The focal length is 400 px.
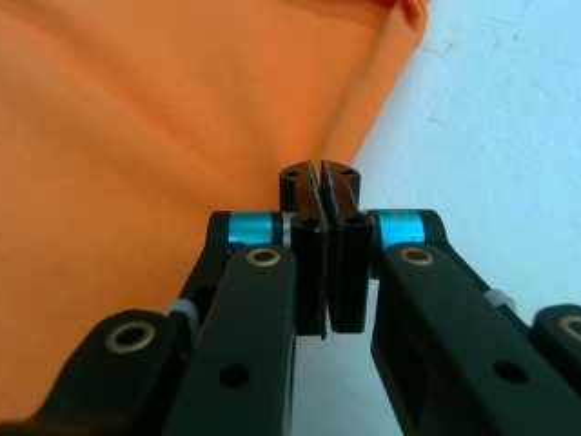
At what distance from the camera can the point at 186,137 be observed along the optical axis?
145 millimetres

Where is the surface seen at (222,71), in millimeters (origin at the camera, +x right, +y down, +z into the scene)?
(-28, -59, 160)

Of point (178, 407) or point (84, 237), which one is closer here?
point (178, 407)

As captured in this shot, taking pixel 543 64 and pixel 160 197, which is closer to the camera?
pixel 160 197

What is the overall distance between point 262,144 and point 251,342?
9.8 cm

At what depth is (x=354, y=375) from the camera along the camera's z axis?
4.32 inches

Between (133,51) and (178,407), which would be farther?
(133,51)

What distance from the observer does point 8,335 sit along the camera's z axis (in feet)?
0.380

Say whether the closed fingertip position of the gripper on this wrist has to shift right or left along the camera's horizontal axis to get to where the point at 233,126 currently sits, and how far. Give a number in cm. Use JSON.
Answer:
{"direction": "left", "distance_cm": 2.8}

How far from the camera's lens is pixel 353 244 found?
85 mm

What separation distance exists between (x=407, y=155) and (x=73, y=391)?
12.5 centimetres

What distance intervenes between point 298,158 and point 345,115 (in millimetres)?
25

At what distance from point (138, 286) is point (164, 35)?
11.1 centimetres

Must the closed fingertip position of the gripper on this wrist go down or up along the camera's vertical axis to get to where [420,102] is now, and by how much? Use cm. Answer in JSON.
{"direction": "up", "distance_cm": 5.1}

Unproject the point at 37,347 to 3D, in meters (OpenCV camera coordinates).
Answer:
(-0.075, 0.038, 0.115)

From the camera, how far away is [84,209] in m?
0.134

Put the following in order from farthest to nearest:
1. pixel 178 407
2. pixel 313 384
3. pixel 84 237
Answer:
pixel 84 237 > pixel 313 384 > pixel 178 407

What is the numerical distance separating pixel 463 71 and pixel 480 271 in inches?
3.44

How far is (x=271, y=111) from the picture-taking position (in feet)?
0.493

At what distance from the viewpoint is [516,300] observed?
11.8 cm

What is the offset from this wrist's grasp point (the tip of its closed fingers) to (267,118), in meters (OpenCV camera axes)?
(-0.016, -0.044, 0.036)

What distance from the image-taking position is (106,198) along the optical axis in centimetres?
13.6

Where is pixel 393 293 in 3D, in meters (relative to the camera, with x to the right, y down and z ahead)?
(0.019, 0.014, 0.074)

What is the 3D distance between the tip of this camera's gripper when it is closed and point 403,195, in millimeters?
42

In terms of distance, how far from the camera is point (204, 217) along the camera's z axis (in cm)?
13.3

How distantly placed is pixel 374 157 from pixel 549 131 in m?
0.067

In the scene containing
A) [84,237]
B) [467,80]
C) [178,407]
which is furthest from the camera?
[467,80]
